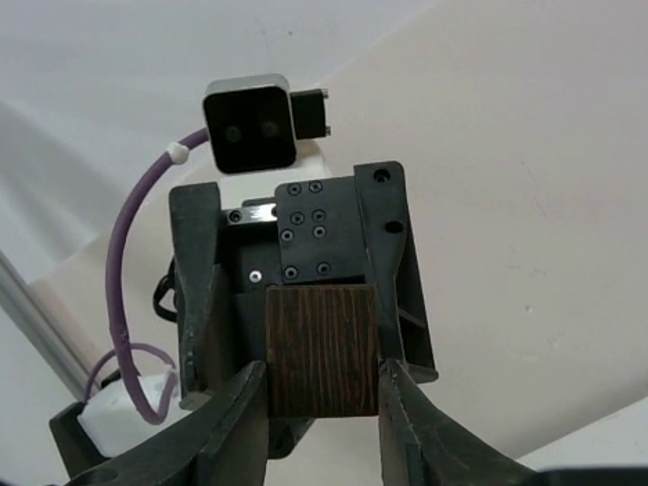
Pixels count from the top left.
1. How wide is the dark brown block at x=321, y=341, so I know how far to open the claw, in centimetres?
2.9 centimetres
